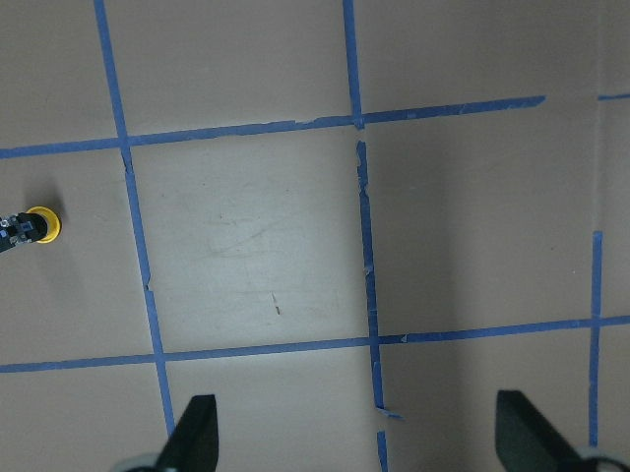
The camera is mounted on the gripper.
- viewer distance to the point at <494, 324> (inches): 20
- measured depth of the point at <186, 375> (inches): 20
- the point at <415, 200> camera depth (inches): 19
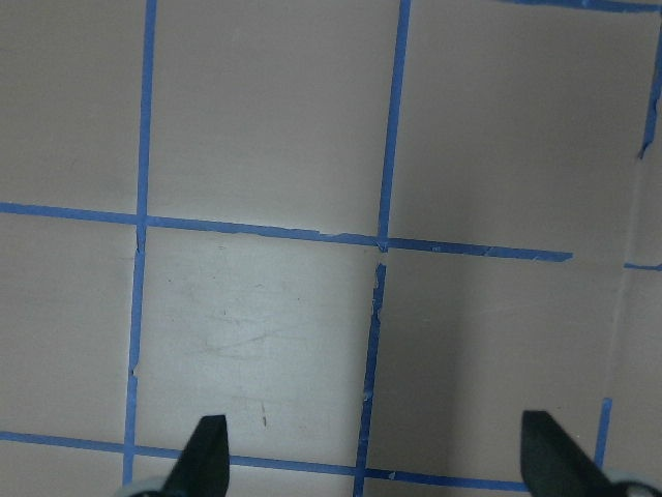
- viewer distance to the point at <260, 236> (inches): 19
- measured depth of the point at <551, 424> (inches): 5
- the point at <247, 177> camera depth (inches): 19
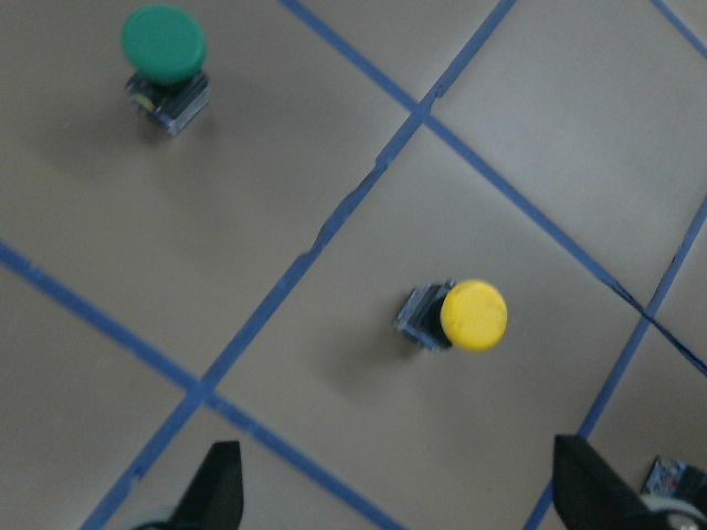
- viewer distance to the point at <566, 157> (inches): 16
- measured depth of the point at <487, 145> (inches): 15
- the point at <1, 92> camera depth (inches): 11
